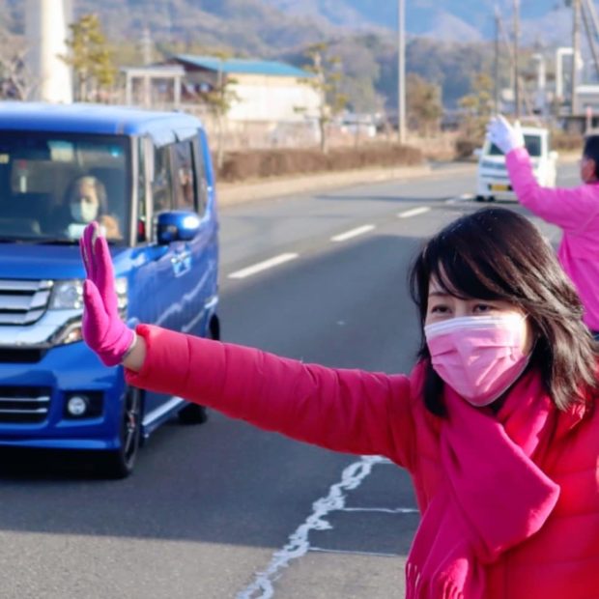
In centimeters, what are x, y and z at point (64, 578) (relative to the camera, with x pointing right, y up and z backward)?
(-92, -110, -596)

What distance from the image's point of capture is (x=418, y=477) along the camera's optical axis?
9.31 ft

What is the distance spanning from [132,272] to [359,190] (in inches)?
1387

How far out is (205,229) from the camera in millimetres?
9742

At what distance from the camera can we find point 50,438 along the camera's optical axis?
7.61m

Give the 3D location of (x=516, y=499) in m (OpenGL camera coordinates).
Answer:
(0.38, -0.35, -2.63)

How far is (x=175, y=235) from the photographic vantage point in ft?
27.1

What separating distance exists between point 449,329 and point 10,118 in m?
6.17

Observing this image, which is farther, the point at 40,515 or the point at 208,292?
the point at 208,292

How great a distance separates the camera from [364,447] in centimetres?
293

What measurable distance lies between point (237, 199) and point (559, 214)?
2944 centimetres

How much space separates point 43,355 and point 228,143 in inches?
2091

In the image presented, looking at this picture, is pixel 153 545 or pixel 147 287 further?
pixel 147 287

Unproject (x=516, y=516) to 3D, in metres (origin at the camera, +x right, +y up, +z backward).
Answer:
(0.38, -0.38, -2.62)

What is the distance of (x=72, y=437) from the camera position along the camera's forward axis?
7.61 m

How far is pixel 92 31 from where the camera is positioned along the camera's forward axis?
41.7 m

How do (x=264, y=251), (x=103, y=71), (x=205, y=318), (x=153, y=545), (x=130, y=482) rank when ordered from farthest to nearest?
(x=103, y=71) → (x=264, y=251) → (x=205, y=318) → (x=130, y=482) → (x=153, y=545)

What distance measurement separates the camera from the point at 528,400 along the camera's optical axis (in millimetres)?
2713

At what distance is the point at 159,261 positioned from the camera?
836 centimetres

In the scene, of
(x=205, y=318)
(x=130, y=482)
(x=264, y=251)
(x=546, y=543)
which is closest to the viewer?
(x=546, y=543)

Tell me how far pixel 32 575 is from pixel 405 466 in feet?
11.2

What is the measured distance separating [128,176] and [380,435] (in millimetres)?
5654

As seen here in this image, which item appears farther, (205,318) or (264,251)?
(264,251)
